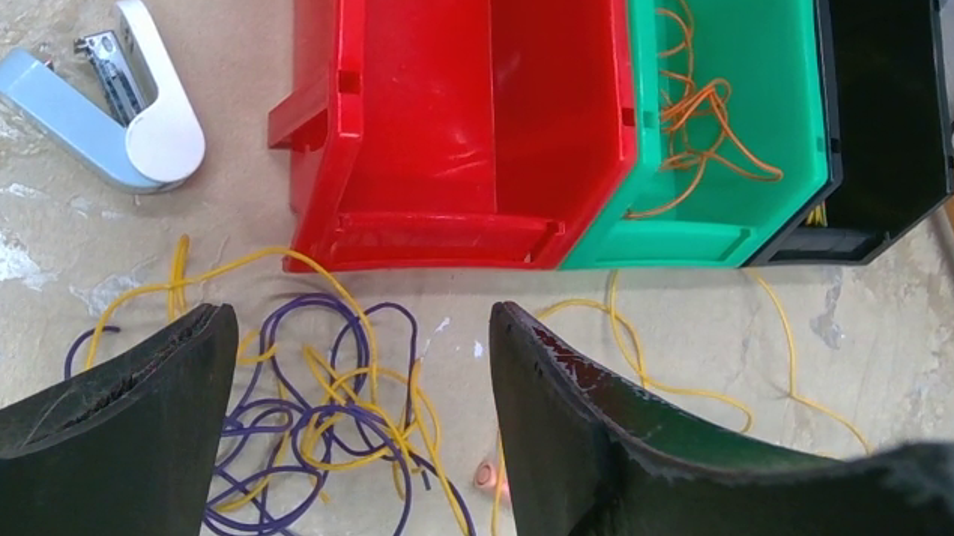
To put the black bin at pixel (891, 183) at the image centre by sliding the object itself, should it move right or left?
left

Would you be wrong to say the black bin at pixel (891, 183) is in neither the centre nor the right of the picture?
yes

